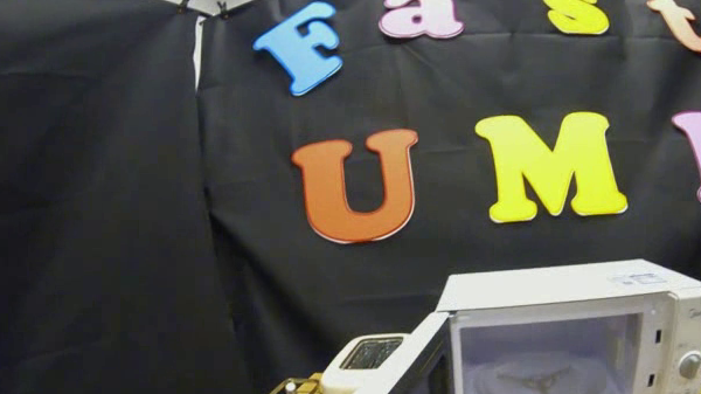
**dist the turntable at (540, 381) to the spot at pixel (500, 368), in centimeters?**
9 cm.

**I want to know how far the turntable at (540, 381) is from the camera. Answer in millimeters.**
471 mm.

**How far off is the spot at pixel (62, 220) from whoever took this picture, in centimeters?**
64 cm.

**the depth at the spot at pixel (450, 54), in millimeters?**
894 mm.

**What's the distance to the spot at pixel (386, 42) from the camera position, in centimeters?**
94 cm.

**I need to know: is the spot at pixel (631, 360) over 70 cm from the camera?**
No.

